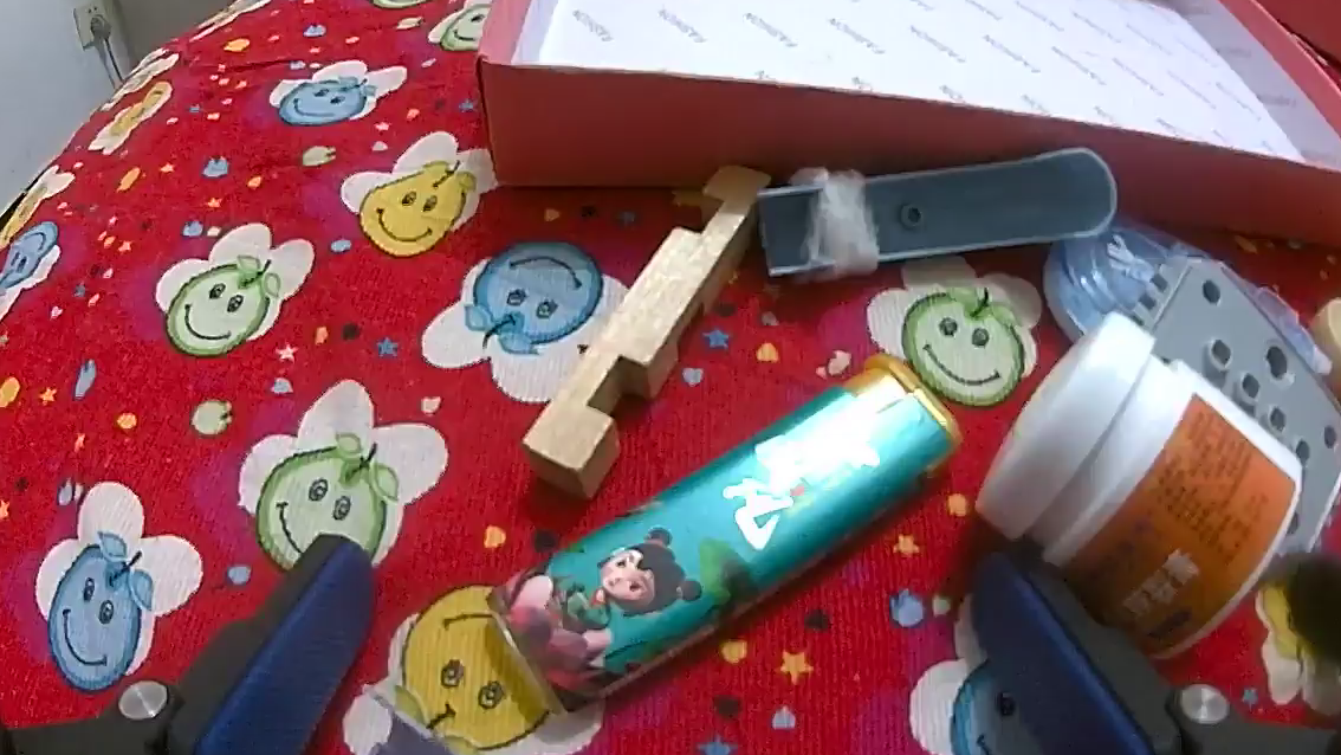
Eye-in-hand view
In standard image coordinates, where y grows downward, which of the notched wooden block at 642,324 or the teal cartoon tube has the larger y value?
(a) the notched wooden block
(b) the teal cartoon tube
(b)

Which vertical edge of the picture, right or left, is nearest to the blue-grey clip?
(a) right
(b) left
(a)

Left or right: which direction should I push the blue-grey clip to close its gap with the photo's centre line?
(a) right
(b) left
(b)

